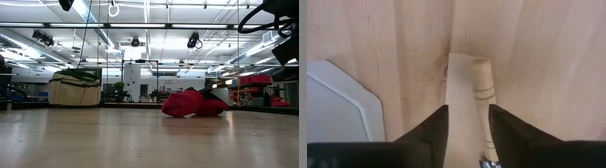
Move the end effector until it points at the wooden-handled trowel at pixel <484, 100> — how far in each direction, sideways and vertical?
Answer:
0.5 inches to the right and 0.1 inches up
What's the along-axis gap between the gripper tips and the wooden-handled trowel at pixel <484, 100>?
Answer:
0.4 inches
